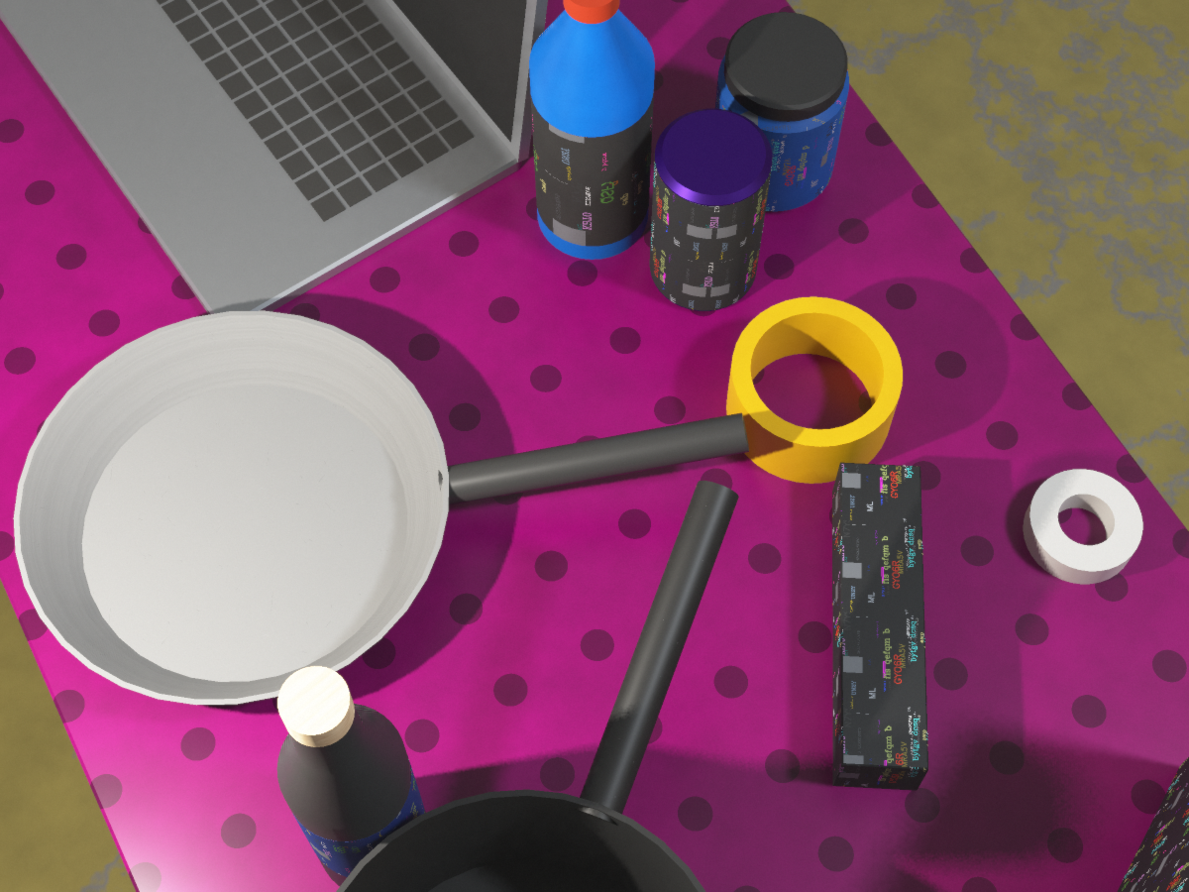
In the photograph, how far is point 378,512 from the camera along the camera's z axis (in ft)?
3.436

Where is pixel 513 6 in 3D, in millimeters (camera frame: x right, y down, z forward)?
(-47, -255, 1054)

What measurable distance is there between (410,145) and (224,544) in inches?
11.33

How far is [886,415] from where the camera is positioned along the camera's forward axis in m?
1.025

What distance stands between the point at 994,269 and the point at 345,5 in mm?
1070

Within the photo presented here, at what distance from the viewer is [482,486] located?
1.010m

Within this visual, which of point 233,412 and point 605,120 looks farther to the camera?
point 233,412

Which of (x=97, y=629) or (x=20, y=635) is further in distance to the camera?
(x=20, y=635)

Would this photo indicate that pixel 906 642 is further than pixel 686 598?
Yes

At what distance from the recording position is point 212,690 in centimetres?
97.9

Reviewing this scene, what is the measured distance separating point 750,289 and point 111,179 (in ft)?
1.348

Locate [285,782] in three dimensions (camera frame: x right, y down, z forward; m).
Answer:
(-0.140, 0.153, 0.829)

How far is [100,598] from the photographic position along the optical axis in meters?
1.024

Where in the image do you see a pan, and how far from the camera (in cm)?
(261, 502), 105.0 cm

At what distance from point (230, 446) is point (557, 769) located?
27.3 centimetres

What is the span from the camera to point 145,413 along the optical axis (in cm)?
107.1

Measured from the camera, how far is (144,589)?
1027 mm

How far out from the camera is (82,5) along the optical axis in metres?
1.204
